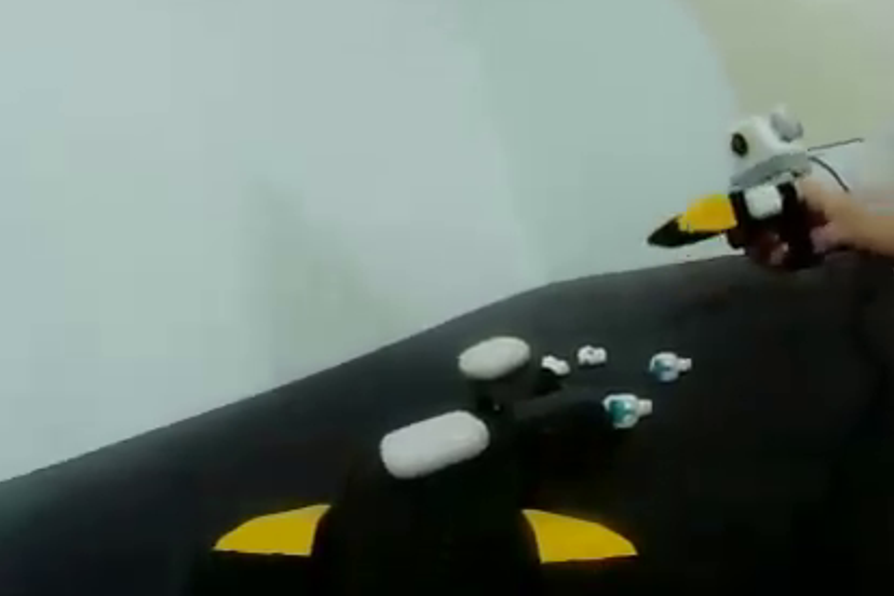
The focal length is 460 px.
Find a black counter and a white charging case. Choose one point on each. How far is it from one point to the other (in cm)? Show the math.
Black counter: at (109, 517), depth ≈ 23.8 cm
White charging case: at (435, 445), depth ≈ 23.0 cm
Difference across the image ≈ 23.9 cm
Depth difference = 23.8 − 23.0 = 0.8 cm
Distance = √(difference across the image² + depth difference²) = √(23.9² + 0.8²) = 23.9 cm
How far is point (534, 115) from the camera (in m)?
0.895
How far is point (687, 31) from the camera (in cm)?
60.4
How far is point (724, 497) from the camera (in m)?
0.131
